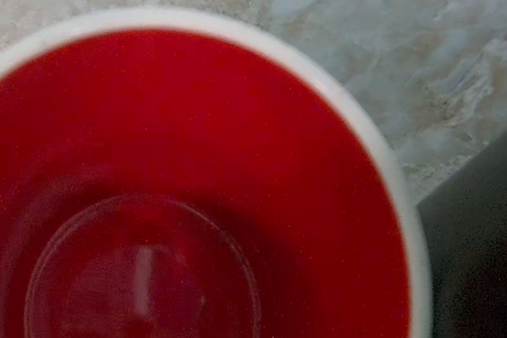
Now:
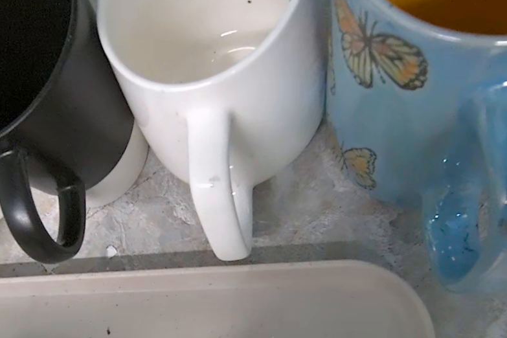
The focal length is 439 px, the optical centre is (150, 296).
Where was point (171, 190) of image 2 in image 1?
out of view
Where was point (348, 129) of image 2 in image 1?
out of view
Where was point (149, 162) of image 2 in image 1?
out of view
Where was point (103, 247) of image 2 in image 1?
out of view
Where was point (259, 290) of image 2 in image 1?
out of view
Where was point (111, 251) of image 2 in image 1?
out of view
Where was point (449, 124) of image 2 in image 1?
out of view
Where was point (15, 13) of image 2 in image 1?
out of view
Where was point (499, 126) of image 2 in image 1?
out of view
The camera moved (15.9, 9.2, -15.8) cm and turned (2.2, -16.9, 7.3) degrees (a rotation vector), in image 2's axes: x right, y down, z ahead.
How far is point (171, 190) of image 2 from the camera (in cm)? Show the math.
Same point in image 1: out of view, so can't triangulate
Depth ~ 24.8 cm
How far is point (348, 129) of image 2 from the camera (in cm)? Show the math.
Same point in image 1: out of view, so can't triangulate
Depth ~ 17.1 cm
